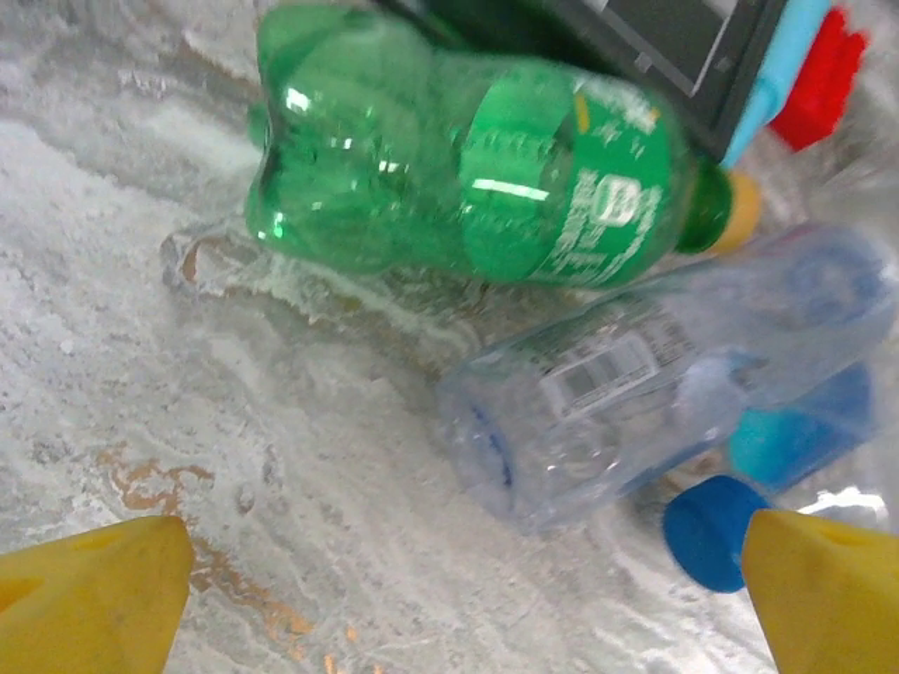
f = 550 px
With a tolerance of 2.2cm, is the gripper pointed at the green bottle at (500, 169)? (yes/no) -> No.
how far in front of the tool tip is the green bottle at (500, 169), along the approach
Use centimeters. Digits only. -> 6
